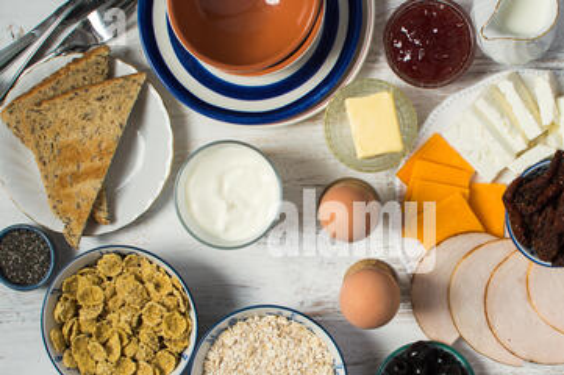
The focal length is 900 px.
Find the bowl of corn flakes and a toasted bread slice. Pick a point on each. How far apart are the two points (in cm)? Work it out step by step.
Bowl of corn flakes: pixel (119, 324), depth ≈ 73.1 cm
Toasted bread slice: pixel (80, 144), depth ≈ 72.9 cm
Gap in the image plane ≈ 15.0 cm
Depth gap = 73.1 − 72.9 = 0.2 cm
Total distance = √(gap in the image plane² + depth gap²) = √(15.0² + 0.2²) = 15.0 cm
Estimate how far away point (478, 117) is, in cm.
72.4
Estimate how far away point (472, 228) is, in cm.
73.6
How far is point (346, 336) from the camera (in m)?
0.76
